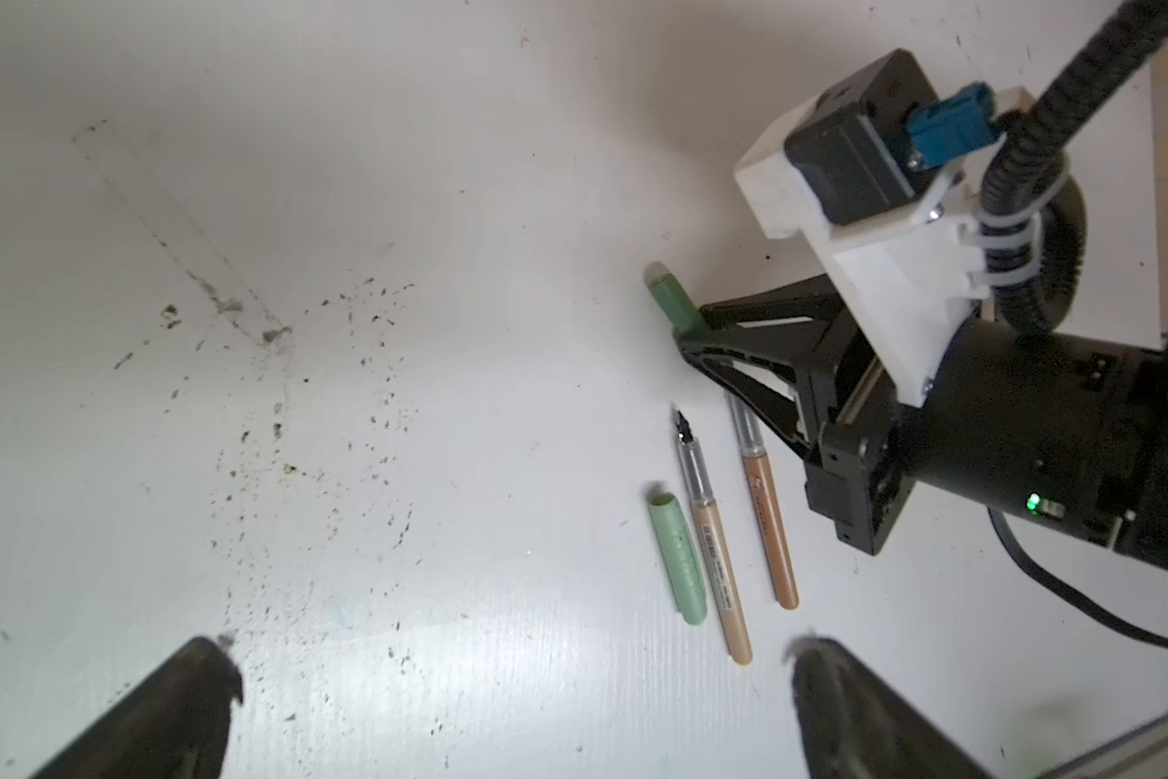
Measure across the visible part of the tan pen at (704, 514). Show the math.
True size ≈ 12.5 cm
Edge pixels: (679, 412), (742, 664)
Size in the image = √((742 − 679)² + (664 − 412)²) = 260 px
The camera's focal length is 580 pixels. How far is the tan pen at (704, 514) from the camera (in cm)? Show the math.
Depth = focal length × true size ÷ size in the image = 580 × 12.5 ÷ 260 = 27.9 cm
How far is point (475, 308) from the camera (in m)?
0.24
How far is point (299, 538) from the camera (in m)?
0.21
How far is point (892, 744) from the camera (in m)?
0.07
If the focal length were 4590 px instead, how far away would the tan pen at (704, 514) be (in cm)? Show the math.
Depth = focal length × true size ÷ size in the image = 4590 × 12.5 ÷ 260 = 220.7 cm
